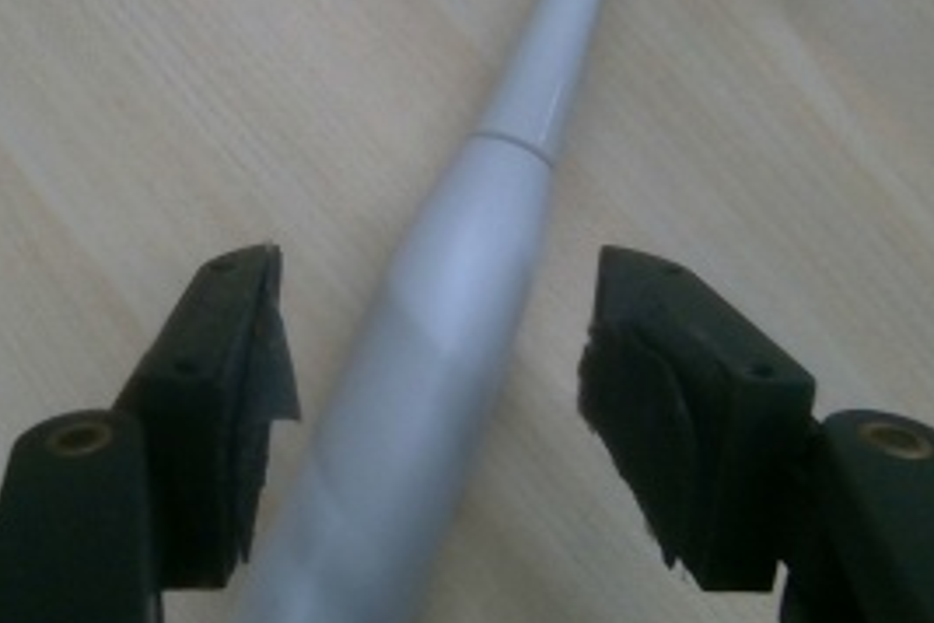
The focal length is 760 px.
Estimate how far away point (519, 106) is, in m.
0.14
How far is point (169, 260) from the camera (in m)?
0.14
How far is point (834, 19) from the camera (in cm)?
15.1
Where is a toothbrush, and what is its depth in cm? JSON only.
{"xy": [449, 341], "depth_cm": 12.2}
